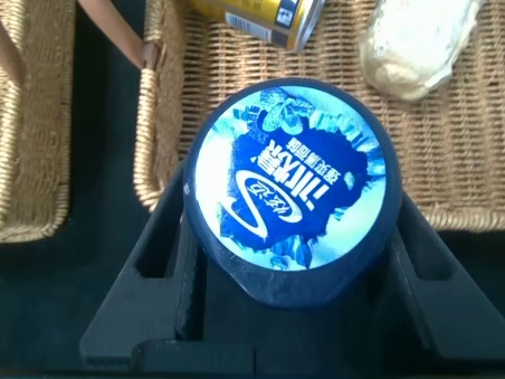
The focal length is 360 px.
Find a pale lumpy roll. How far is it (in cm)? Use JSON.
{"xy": [415, 39], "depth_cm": 21.4}
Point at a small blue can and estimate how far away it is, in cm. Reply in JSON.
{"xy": [293, 188], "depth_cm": 7.5}
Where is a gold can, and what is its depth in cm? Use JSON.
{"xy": [268, 6], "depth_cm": 21.3}
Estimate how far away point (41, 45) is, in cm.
23.6
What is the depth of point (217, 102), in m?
0.258
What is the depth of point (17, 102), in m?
0.201
